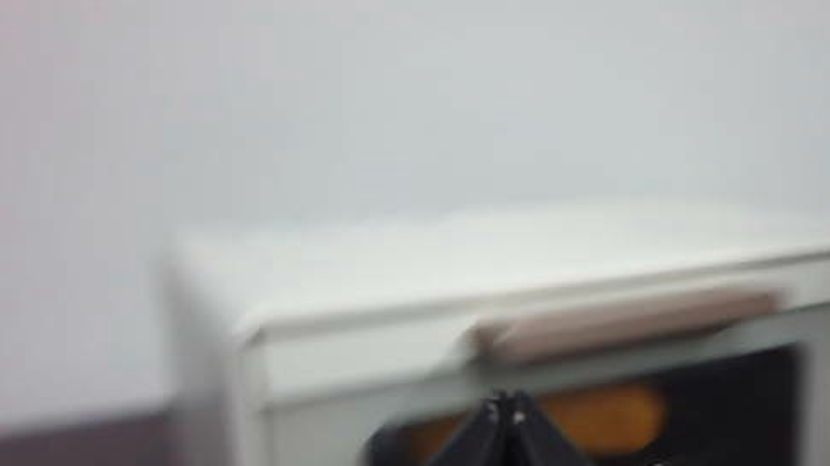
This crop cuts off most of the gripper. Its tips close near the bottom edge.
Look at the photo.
### I need to center on the beige handle at (549, 336). Shift left or right? Reply in plain English.
I'm going with right.

### What forward advance puts the fingertips level with the beige handle at (549, 336) in cm? Reply in plain English.
About 14.0 centimeters, forward only.

